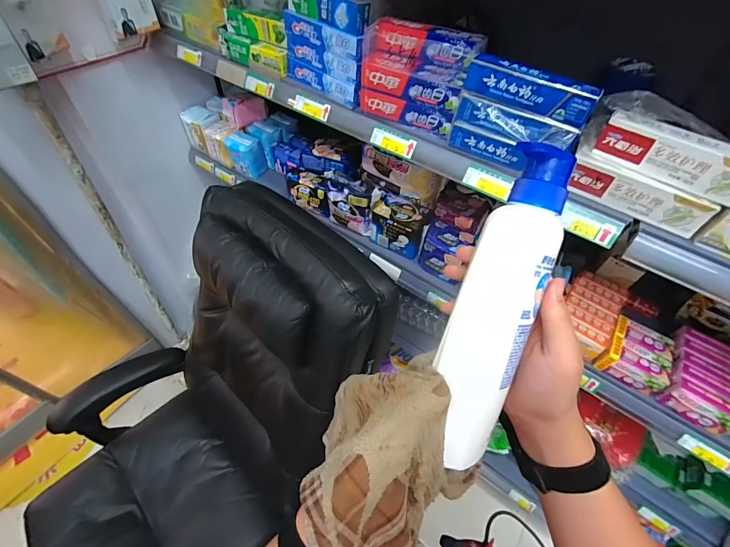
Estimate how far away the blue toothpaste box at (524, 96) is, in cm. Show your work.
Edges: (467, 69), (593, 110)
True span ≈ 19.6 cm
Span in the image = √((593 − 467)² + (110 − 69)²) = 133 px
Focal length ≈ 350 px
Depth = focal length × true span / span in the image = 350 × 19.6 / 133 = 51.6 cm
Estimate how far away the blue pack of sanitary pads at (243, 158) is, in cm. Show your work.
Edges: (236, 131), (258, 178)
True span ≈ 16.4 cm
Span in the image = √((258 − 236)² + (178 − 131)²) = 52 px
Depth = focal length × true span / span in the image = 350 × 16.4 / 52 = 110.4 cm
